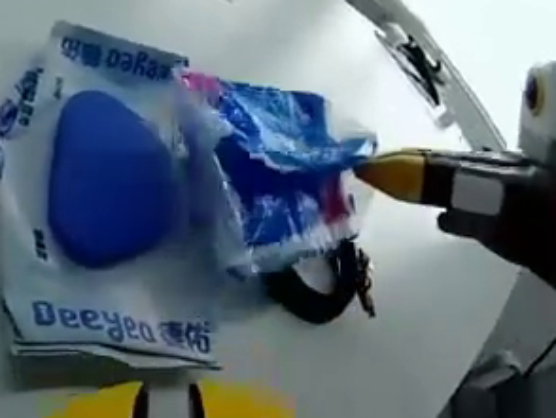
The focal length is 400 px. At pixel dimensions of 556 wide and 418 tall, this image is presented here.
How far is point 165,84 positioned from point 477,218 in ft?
0.741

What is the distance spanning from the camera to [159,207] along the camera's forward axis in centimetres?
21.1

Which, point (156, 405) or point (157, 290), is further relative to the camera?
point (157, 290)

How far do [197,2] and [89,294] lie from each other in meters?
0.391

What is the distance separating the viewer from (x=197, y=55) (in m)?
0.349

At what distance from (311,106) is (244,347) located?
0.160m

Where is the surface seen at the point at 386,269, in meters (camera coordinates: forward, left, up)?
(0.395, -0.113, -0.060)

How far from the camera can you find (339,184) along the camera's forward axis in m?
0.248

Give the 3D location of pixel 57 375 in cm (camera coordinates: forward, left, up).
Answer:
(13.6, 8.7, -7.1)

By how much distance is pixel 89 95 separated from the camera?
0.690 ft

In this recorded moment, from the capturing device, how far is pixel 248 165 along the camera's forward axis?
195mm

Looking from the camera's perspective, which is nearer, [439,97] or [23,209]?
[23,209]

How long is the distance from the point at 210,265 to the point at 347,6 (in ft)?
4.513

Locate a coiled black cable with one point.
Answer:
(320, 288)

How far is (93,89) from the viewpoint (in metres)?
0.215

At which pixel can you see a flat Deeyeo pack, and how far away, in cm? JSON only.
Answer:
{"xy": [91, 212], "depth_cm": 17.6}

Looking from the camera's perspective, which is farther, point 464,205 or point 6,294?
point 464,205

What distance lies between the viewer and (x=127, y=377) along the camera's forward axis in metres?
0.159

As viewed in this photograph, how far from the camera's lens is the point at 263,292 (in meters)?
0.250
